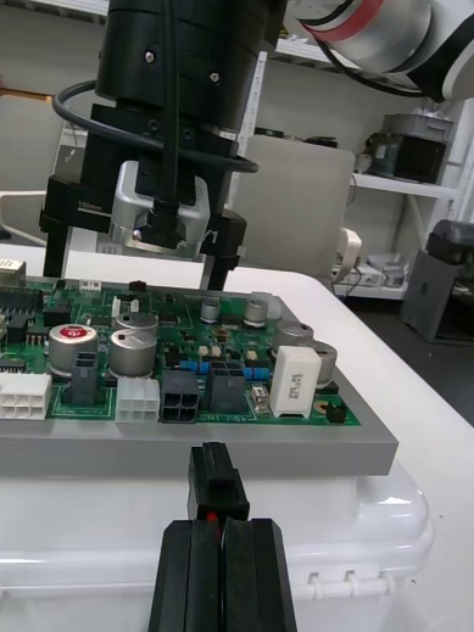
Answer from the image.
Prompt: Which lies at the greater depth: point (173,269) or point (339,93)? Use a full sentence.
Response: In terms of distance to the camera, between point (173,269) and point (339,93) the larger belongs to point (339,93).

Prompt: I'd like to know which is nearer the camera: point (368,306) or point (60,597). Use a full sentence.
Response: Point (368,306) and point (60,597) differ in depth, and the closer of them is point (60,597).

Prompt: What's the as-the-crow-flies distance from point (368,306) to point (60,597)? Use a full sentence.
Response: The segment joining point (368,306) and point (60,597) has a length of 2875 mm.

